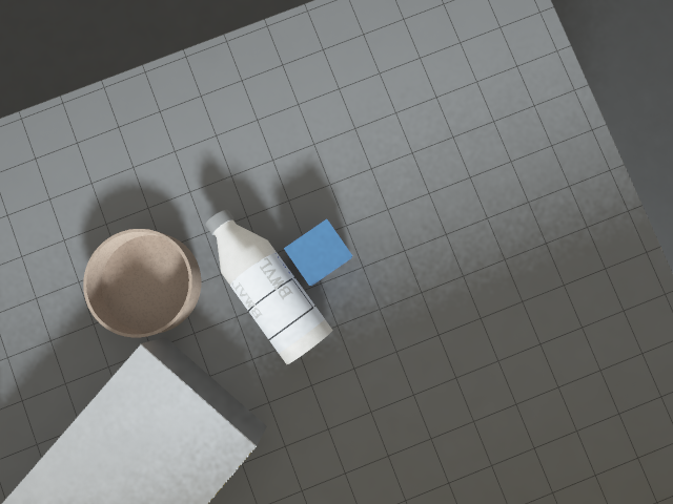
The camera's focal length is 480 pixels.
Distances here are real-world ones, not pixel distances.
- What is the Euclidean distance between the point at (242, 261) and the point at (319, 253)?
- 8.1 cm.
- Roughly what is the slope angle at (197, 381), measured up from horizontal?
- 90°.
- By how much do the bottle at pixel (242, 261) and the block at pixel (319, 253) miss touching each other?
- 0.8 cm.
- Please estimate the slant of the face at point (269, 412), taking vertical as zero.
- 90°.
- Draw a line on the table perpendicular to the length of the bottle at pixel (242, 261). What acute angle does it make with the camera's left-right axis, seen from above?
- 34°.
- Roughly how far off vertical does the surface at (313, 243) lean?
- 90°.
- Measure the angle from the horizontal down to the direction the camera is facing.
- 86°.
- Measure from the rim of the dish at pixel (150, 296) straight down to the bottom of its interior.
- 3.3 cm.
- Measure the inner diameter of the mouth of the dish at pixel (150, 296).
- 11.2 cm.
